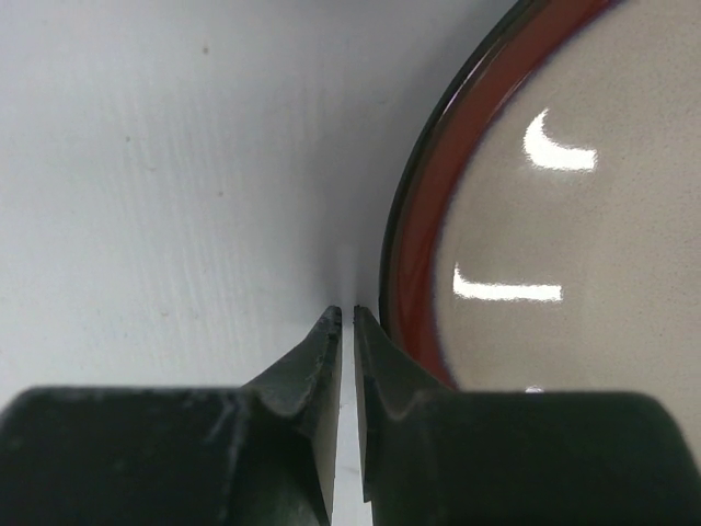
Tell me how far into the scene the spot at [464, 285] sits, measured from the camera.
141 millimeters.

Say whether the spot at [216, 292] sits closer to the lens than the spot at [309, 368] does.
No.

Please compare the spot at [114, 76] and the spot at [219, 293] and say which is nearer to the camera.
The spot at [114, 76].

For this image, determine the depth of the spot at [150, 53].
124 millimeters.

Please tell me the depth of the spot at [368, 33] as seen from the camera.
116 millimeters.

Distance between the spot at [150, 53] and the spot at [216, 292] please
78 millimeters.

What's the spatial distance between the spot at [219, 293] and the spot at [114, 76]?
76 millimeters.

